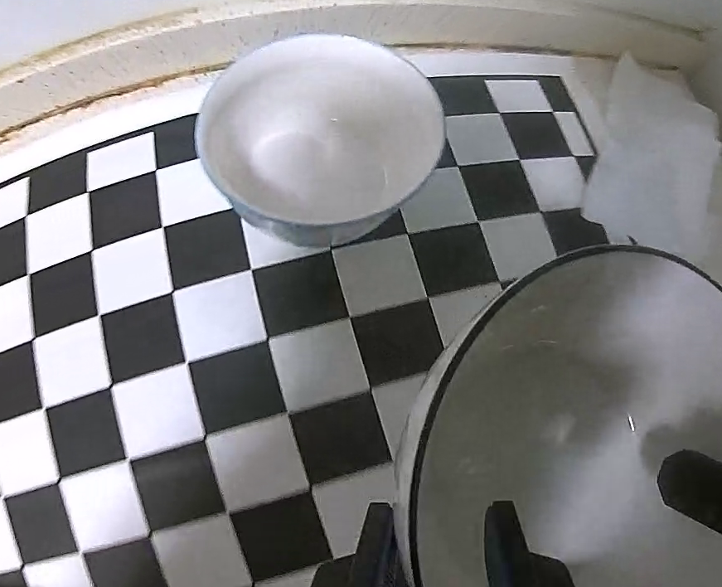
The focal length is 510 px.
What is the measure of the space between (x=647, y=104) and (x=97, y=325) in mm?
391

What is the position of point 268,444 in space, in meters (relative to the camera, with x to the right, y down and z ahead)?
(-0.047, 0.073, 0.240)

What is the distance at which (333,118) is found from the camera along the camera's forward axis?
26.2 cm

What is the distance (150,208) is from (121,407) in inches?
4.35

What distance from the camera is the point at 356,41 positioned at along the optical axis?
0.24 m

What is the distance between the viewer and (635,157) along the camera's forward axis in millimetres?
304

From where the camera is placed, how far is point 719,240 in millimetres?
317

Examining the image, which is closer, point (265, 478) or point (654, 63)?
point (265, 478)

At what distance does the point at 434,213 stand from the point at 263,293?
0.11 meters

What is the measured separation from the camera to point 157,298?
0.842 feet

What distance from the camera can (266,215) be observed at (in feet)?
0.68

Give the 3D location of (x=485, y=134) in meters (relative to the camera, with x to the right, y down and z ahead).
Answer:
(0.077, -0.105, 0.312)

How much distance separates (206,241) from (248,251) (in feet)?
0.08

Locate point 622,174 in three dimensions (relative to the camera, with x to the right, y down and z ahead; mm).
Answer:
(170, -86, 303)

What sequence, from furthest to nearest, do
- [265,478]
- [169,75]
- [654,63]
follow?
1. [654,63]
2. [169,75]
3. [265,478]

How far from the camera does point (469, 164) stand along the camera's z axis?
11.93 inches

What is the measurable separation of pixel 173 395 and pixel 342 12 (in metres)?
0.25

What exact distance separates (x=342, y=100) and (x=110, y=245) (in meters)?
0.15

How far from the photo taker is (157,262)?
263mm

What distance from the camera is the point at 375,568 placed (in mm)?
86

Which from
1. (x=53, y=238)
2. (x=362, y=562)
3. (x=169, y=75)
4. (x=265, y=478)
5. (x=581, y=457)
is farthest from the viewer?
(x=169, y=75)

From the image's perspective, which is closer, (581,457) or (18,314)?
(581,457)

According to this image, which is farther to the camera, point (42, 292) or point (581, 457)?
point (42, 292)
